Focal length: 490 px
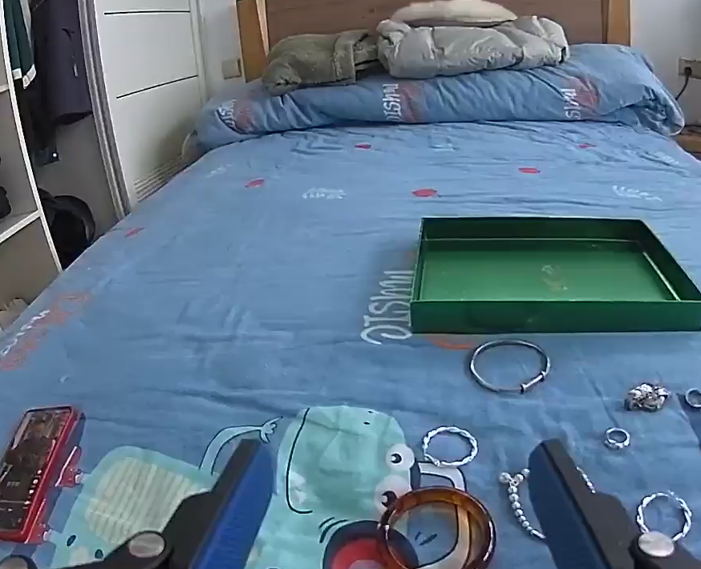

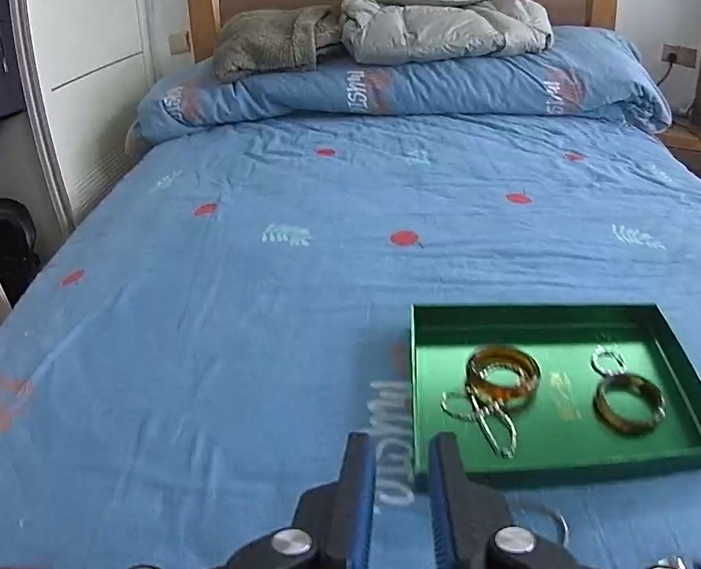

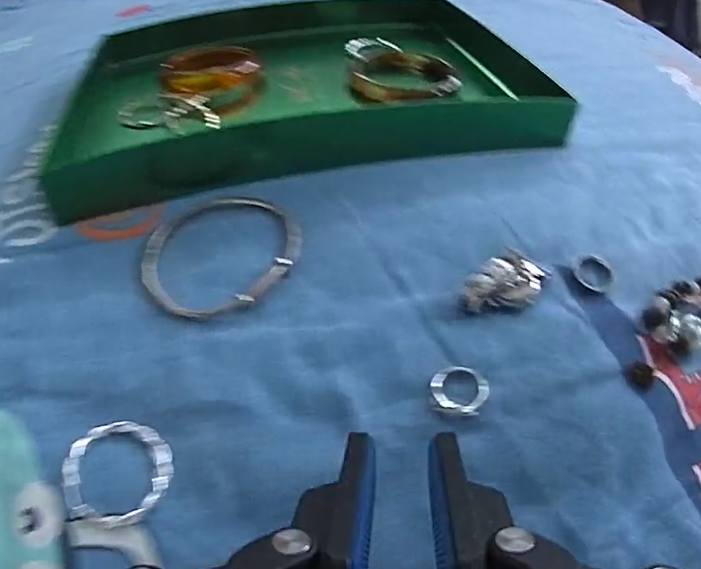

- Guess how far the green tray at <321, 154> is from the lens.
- 244 mm
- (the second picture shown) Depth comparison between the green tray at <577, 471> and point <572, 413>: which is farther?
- point <572, 413>
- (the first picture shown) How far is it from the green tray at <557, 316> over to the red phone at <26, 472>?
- 526 mm
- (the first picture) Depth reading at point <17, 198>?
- 1176 mm
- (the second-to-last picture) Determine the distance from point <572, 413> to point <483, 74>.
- 1074 mm
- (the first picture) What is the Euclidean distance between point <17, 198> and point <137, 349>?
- 1038 mm
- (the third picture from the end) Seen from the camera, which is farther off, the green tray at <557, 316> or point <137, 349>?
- point <137, 349>
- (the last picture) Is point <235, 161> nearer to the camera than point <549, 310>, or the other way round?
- point <549, 310>
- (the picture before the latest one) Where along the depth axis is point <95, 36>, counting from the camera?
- 1345 mm
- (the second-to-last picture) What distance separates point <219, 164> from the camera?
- 1073 mm
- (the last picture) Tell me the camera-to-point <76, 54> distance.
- 406 mm
